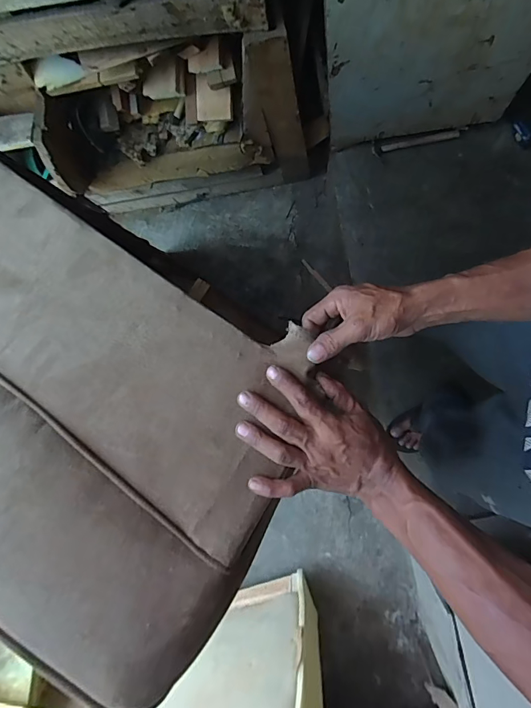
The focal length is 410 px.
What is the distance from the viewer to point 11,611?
0.48 m

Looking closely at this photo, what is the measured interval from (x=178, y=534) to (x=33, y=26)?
3.231ft

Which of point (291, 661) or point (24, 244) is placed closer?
point (24, 244)

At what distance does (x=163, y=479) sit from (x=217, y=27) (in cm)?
88.8

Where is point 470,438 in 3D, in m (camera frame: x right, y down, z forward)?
(0.394, 0.144, 0.780)

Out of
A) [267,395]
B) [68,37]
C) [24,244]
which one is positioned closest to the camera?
[267,395]

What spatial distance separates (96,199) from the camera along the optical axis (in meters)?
1.41

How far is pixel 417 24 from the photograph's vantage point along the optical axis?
2.442ft

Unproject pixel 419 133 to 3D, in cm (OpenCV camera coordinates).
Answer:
(53.2, -76.3, 120.0)

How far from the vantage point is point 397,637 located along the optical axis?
4.371 feet

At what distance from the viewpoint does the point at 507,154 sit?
1171 mm

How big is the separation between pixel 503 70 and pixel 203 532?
1253 mm

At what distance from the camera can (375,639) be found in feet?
4.58

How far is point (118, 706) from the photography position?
1.569ft

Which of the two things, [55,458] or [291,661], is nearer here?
[55,458]

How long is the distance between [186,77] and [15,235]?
752mm

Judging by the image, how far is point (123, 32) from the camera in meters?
0.77

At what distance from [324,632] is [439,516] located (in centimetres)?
117.7

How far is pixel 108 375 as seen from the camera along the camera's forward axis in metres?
0.49

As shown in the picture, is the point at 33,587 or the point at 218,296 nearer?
the point at 33,587

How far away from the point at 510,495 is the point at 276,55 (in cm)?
98.6

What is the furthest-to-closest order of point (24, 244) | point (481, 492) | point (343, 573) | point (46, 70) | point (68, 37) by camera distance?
point (343, 573)
point (46, 70)
point (68, 37)
point (481, 492)
point (24, 244)

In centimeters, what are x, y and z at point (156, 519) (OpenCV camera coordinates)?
(-10.1, 15.0, 46.8)
